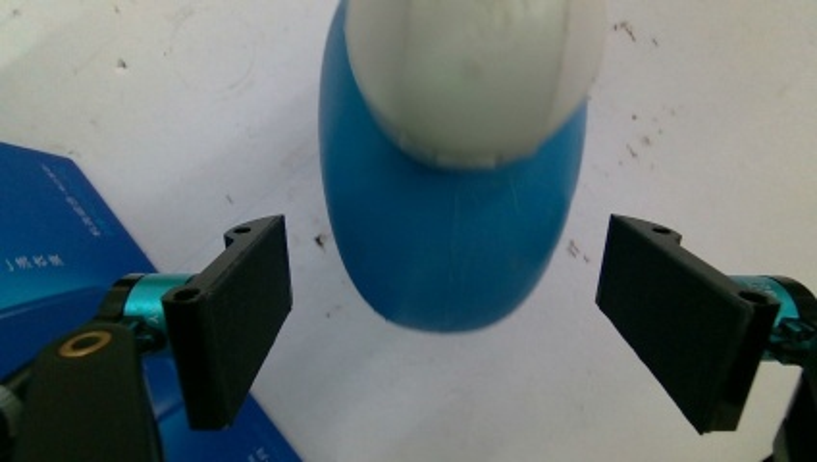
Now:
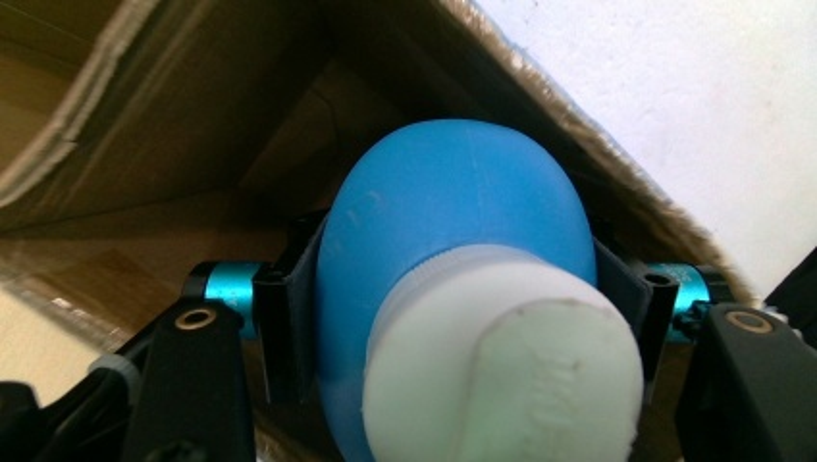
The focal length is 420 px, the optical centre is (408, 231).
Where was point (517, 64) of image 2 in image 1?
out of view
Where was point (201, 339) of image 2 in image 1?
on the gripper
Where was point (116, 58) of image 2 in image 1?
out of view
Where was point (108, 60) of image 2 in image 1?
out of view
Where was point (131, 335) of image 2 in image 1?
on the gripper
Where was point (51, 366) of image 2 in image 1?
out of view
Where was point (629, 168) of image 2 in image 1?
moved
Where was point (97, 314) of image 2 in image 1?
out of view
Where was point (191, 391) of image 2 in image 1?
on the gripper
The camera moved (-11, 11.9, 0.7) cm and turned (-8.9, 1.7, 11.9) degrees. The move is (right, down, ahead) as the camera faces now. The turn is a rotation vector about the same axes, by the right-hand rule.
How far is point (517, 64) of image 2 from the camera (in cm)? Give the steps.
Same point in image 1: out of view, so can't triangulate
Estimated depth: about 7.9 cm
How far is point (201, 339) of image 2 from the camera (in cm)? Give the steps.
Same point in image 1: it moves with the camera, so can't triangulate
Estimated depth: about 6.5 cm
